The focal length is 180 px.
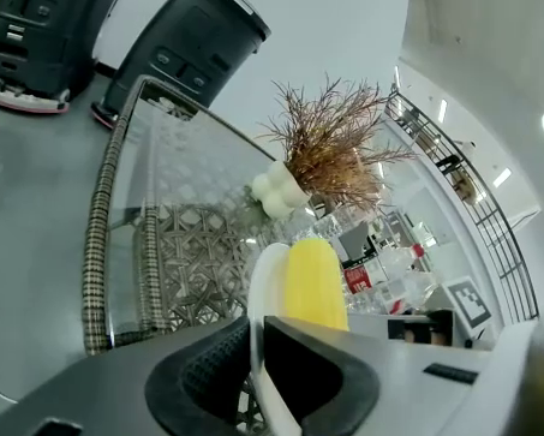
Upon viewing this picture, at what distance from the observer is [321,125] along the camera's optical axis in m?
0.25

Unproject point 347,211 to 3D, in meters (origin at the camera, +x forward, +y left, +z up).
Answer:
(0.444, -0.190, 0.016)

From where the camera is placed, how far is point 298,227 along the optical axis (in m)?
0.47

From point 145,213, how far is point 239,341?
14.7 centimetres

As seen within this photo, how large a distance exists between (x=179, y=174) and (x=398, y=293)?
1.283 feet

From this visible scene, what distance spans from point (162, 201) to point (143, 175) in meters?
0.04

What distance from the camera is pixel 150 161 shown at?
18.9 centimetres

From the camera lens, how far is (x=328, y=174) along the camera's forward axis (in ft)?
0.89

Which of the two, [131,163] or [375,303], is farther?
[375,303]

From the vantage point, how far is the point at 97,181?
11.7 cm

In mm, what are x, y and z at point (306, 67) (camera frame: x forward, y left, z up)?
(1608, -391, 1572)

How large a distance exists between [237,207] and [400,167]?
504.1 centimetres

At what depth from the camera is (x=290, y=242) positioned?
1.270 feet

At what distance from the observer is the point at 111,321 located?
0.08 meters

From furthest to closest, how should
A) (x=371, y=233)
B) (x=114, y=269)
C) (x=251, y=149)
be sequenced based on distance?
(x=371, y=233), (x=251, y=149), (x=114, y=269)

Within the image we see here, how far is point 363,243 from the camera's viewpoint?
1371 mm

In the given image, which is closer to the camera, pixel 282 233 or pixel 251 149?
pixel 282 233

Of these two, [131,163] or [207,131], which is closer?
[131,163]

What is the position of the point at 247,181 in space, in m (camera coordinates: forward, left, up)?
(0.372, 0.049, 0.076)

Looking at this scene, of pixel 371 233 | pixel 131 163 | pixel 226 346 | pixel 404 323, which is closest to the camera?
pixel 226 346

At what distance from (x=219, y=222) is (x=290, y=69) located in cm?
203.9

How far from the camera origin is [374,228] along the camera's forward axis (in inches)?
79.96
